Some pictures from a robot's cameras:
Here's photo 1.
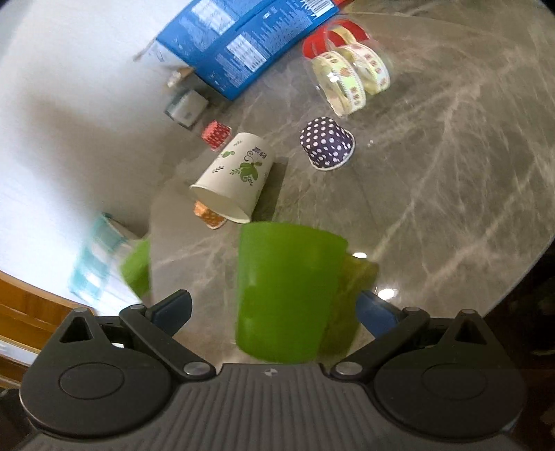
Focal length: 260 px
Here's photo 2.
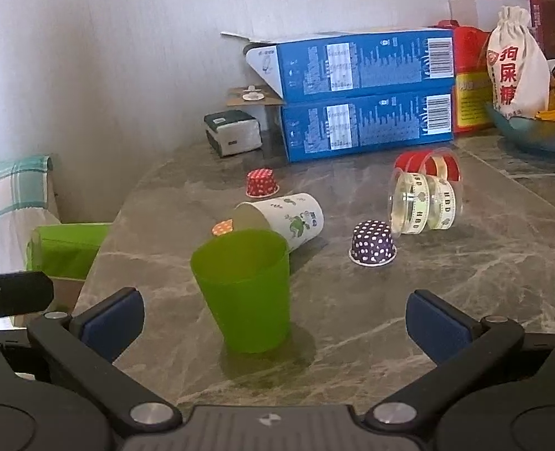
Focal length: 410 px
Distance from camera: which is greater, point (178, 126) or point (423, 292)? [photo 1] Point (178, 126).
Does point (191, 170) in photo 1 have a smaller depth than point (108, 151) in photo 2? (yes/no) Yes.
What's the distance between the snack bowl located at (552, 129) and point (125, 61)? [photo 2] 83.4 centimetres.
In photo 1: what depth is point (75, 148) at 57.2 centimetres.
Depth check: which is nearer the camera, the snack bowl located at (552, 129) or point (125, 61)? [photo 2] The snack bowl located at (552, 129).
